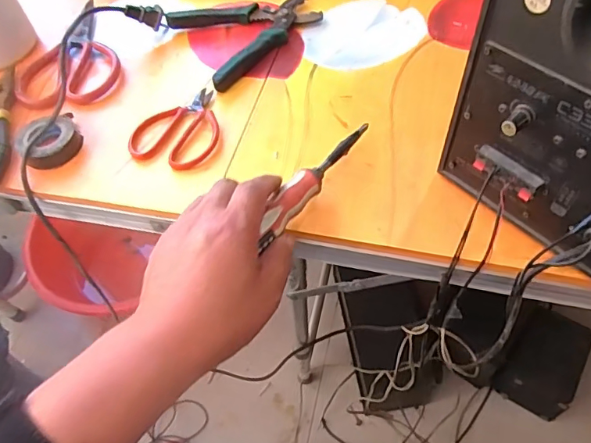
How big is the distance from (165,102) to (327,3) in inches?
8.88

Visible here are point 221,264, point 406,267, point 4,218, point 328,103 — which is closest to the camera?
point 221,264

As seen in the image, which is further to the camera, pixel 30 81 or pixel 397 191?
pixel 30 81

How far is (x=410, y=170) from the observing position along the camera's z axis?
1.360ft

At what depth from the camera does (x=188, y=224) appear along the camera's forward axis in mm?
314

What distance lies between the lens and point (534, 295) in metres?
0.385

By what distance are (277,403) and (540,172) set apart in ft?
2.126

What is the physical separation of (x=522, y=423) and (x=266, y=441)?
16.82 inches

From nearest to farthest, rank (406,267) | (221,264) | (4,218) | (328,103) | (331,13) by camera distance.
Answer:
1. (221,264)
2. (406,267)
3. (328,103)
4. (331,13)
5. (4,218)

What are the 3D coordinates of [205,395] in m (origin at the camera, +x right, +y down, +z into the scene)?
(-0.159, 0.307, 0.841)

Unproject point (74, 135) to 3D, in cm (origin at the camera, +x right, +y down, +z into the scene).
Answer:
(-20.7, -8.1, 45.0)

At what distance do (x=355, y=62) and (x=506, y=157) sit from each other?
0.226 m

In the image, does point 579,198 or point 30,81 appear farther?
point 30,81

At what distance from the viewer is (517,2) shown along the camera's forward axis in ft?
0.878

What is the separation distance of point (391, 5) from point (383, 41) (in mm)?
57

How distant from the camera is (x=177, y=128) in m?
0.455

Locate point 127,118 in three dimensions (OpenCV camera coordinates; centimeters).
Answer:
(-16.8, -10.3, 47.9)

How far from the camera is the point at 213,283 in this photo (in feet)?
0.932

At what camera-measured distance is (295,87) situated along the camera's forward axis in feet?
1.577

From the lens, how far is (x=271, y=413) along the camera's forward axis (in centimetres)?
82.1

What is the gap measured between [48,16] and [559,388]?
2.879 feet

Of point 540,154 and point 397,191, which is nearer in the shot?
point 540,154

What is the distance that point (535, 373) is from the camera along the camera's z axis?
71.9 cm
